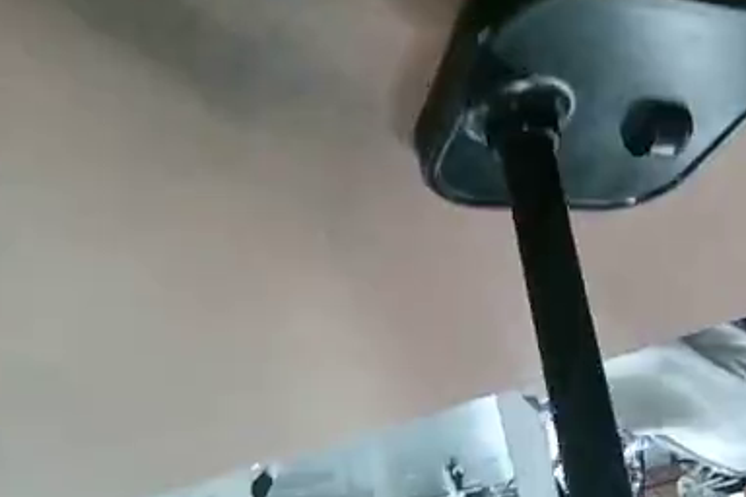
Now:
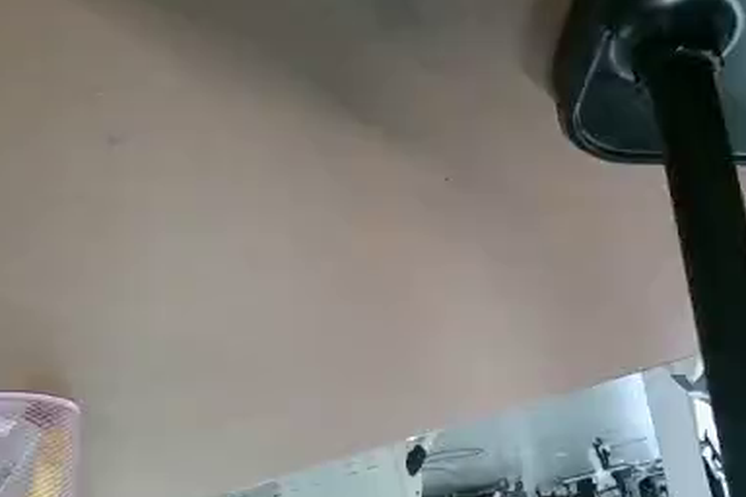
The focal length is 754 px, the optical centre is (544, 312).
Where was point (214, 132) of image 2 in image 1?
[96, 173]
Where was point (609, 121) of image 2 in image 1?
[464, 174]
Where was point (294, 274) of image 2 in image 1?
[160, 303]
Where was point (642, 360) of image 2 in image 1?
[492, 381]
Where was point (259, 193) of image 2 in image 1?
[134, 228]
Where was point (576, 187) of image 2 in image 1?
[435, 228]
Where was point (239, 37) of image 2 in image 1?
[132, 94]
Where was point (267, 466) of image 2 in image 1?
out of view
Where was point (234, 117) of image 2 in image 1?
[117, 160]
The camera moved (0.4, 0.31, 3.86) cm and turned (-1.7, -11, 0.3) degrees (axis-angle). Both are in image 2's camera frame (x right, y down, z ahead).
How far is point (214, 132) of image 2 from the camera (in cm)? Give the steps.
Same point in image 1: (96, 173)
Lens distortion: small
Corrected for the turn = (96, 173) rotated by (1.7, 11, -0.3) degrees = (271, 165)
Shift in x = 271 - 214 = 57 px
Pixels from centre = 271 - 544 = -273 px
Depth = (focal length · move right - pixels from centre · move ahead) / shift = (754 · 0.4 - (-273) · 3.86) / 57 = (301.6 - (-1053.78)) / 57 = 1355.38 / 57 = 23.8 cm
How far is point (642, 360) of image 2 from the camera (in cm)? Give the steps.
Same point in image 1: (492, 381)
Lens distortion: small
Corrected for the turn = (492, 381) rotated by (1.7, 11, -0.3) degrees = (638, 359)
Shift in x = 638 - 642 = -4 px, too small to triangulate
Depth by eye ≈ 60.6 cm
